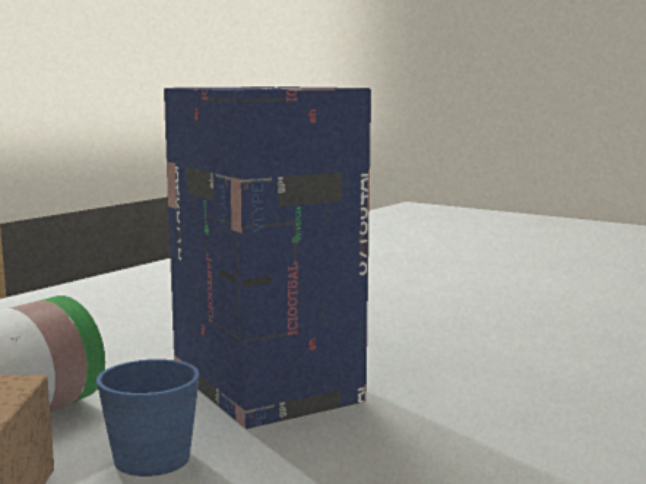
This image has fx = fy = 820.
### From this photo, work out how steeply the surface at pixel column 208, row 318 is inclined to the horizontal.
90°

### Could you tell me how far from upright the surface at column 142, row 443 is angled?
8°

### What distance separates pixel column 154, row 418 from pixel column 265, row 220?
5.0 inches

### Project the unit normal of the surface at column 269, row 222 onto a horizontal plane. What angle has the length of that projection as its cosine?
0°

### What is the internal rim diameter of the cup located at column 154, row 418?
2.0 inches

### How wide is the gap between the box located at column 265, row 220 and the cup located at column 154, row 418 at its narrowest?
1.4 inches

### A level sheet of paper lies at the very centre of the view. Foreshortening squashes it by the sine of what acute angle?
11°

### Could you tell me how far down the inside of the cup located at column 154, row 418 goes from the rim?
1.8 inches

